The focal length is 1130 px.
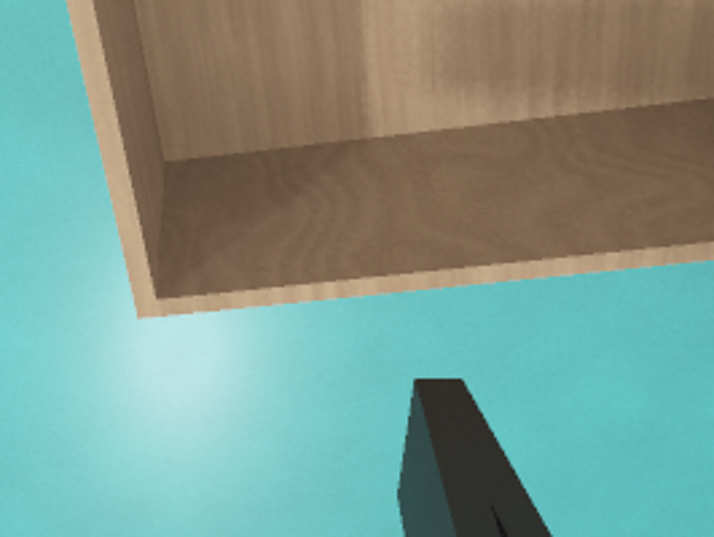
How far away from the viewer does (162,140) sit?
0.173 metres

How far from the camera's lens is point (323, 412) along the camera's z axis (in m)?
0.216

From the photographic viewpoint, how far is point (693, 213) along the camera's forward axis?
0.157 meters

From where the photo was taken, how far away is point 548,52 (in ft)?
0.560

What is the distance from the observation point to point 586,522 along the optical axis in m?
0.241
